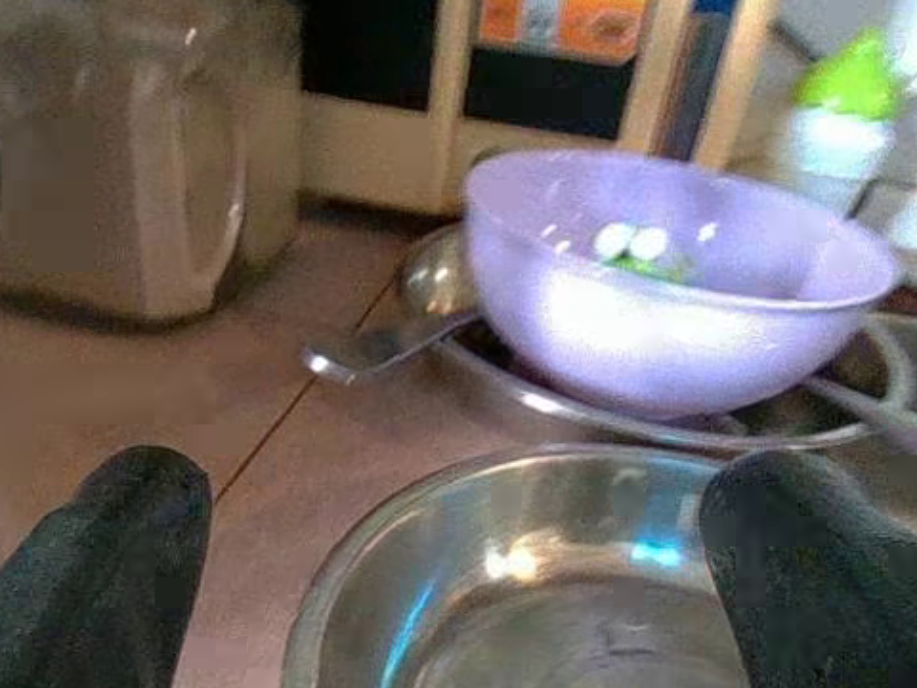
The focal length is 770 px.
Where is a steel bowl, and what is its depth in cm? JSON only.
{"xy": [788, 281], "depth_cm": 28.1}
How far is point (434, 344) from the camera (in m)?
0.236
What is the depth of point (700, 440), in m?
0.215
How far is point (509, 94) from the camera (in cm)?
32.5
